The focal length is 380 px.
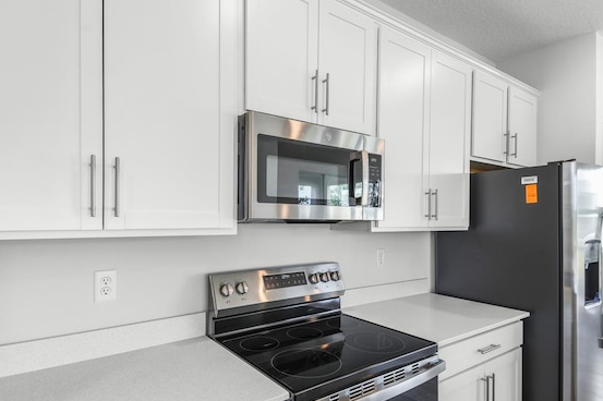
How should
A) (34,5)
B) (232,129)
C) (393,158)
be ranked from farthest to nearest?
1. (393,158)
2. (232,129)
3. (34,5)

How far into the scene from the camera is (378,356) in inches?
53.3

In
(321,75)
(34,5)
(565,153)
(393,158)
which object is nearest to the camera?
(34,5)

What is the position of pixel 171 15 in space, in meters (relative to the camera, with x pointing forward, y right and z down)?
(1.21, -0.42, -0.60)

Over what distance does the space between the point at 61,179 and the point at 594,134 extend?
3.29 meters

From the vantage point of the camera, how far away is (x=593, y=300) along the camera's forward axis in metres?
2.08

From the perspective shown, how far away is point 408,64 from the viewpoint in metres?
1.94

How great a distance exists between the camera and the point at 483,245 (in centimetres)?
228

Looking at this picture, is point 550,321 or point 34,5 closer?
point 34,5

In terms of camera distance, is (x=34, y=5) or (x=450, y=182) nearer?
(x=34, y=5)

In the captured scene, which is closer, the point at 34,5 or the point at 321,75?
the point at 34,5

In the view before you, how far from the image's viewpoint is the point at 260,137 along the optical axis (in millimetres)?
1362

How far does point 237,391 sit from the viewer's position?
42.0 inches

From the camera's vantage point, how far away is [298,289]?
176 centimetres

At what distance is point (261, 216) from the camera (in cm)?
135

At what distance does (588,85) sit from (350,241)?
7.23 ft

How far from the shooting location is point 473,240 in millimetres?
2336

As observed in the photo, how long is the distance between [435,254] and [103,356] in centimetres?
205

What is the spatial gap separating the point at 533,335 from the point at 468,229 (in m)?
0.66

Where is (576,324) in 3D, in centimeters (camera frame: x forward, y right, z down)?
(194, 138, 62)

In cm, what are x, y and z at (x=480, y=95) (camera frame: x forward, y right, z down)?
(237, 109, -64)

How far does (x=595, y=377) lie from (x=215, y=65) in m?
2.47

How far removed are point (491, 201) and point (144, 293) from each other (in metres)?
1.95
